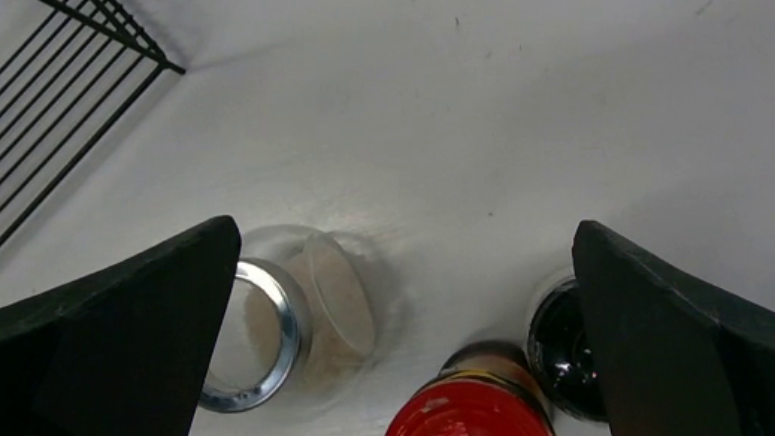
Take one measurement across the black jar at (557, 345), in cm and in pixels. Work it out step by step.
True span: about 4.6 cm
Edges: (546, 296), (575, 416)
Span in the image = sqrt((575 - 546)^2 + (416 - 296)^2) = 123 px
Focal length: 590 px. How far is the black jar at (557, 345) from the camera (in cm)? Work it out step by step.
Depth = focal length * true span / span in the image = 590 * 4.6 / 123 = 22.1 cm
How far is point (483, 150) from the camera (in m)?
0.356
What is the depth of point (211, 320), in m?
0.133
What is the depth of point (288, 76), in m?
0.387
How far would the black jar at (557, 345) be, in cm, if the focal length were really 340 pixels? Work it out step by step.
Depth = focal length * true span / span in the image = 340 * 4.6 / 123 = 12.7 cm
